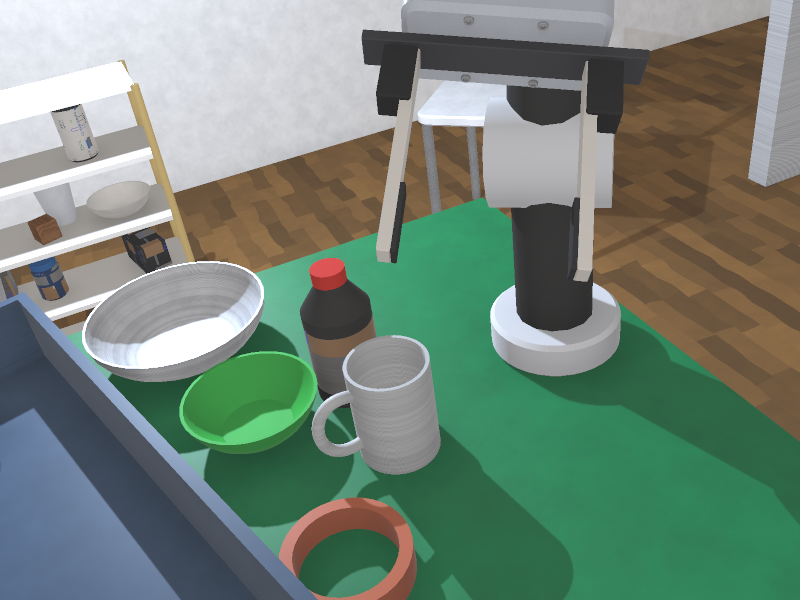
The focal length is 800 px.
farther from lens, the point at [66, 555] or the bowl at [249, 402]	The bowl at [249, 402]
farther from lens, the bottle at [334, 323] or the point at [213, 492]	The bottle at [334, 323]
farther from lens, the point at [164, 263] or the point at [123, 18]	The point at [123, 18]
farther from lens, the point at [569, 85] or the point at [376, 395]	The point at [376, 395]
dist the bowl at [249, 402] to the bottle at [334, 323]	5.2 in
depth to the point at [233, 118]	118.1 in
